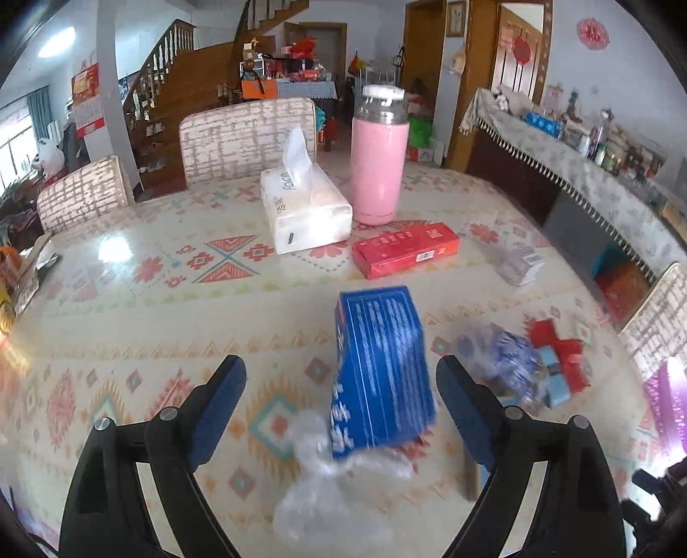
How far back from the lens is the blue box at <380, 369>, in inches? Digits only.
5.9
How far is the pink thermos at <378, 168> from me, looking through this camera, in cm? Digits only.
29.3
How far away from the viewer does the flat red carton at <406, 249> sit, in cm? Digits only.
28.8
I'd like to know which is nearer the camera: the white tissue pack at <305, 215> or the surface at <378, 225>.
white tissue pack at <305, 215>
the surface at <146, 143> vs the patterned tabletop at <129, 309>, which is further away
surface at <146, 143>
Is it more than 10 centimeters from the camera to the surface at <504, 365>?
yes
